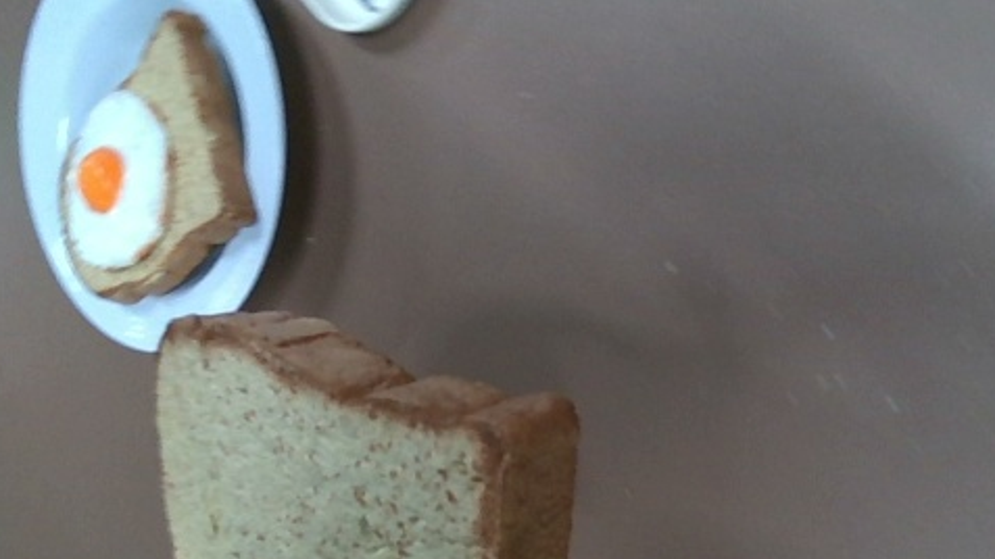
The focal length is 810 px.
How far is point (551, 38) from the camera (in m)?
0.333
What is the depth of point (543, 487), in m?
0.149
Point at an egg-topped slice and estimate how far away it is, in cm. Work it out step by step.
Location: (117, 157)
Edge pixels: (115, 92), (115, 268)
Apparent size = 268 - 92 = 176 px
Physical size ≈ 9.3 cm
Depth = focal length * physical size / apparent size = 810 * 9.3 / 176 = 42.8 cm
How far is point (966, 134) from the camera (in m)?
0.263
